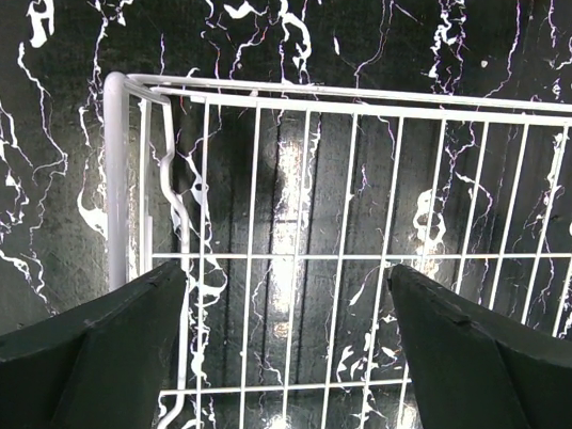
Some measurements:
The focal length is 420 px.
how much farther is the spot at 336,21 compared to the spot at 425,387
(Unit: cm) Reply in plain English.
The depth gap between the spot at 425,387 and the farther spot at 336,21 is 14.1cm.
What's the camera's distance to the spot at 370,240? (Unit: cm) Reply in plain English.
Measured from the camera, the spot at 370,240 is 28.8cm away.
Tell me the distance from the viewpoint to the spot at 186,247. (Unit: cm) Reply in plain English.
The distance between the lens and the spot at 186,247 is 26.8cm.
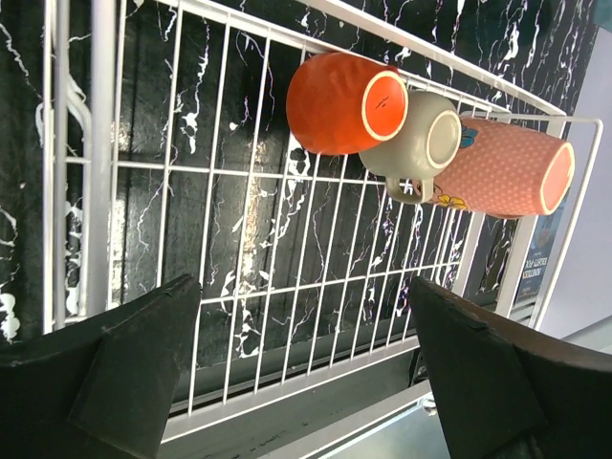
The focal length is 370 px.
What's the camera's distance to the spot at 286,36? (Unit: cm) Reply in plain English.
Measured from the camera, the spot at 286,36 is 21.9cm away.
Tell me the distance from the viewpoint to the spot at 525,366. (Unit: cm) Reply in plain English.
The distance between the lens and the spot at 525,366 is 7.1cm.
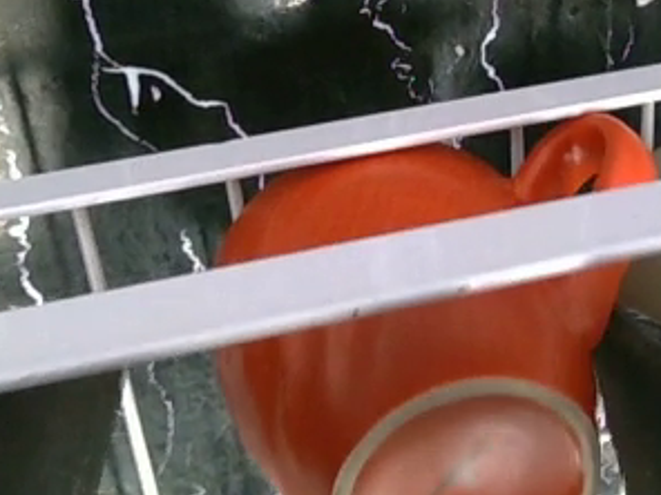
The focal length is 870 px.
What's the camera's distance to the spot at 528,25? (Unit: cm) Reply in plain English.
Measured from the camera, the spot at 528,25 is 19.5cm away.
Tell me the distance from the viewpoint to the spot at 117,431. (Unit: cm) Reply in plain English.
The distance between the lens and the spot at 117,431 is 22.4cm.
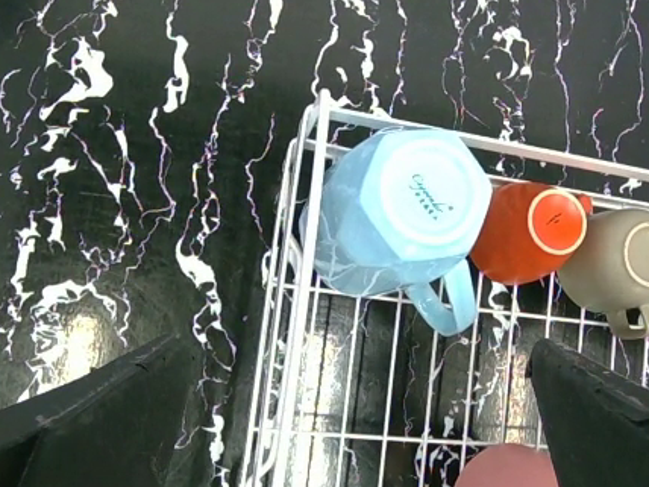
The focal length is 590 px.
What's the camera's distance to the spot at 40,220? (Unit: cm) Reply in plain English.
Measured from the camera, the spot at 40,220 is 37.1cm away.
Tell me the distance from the viewpoint to the spot at 478,185. (Unit: cm) Reply in plain English.
The distance between the lens and the spot at 478,185 is 26.0cm.
